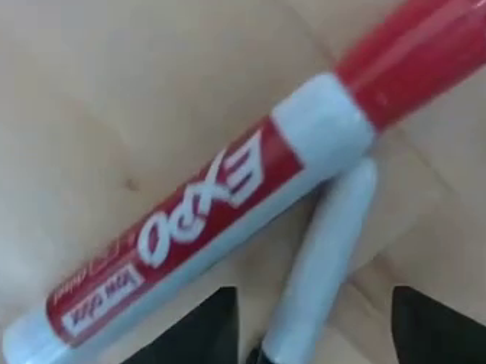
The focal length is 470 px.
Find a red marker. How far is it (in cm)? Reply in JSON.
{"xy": [424, 48], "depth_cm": 7.8}
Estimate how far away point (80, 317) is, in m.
0.097
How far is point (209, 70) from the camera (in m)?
0.094
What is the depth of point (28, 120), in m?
0.100
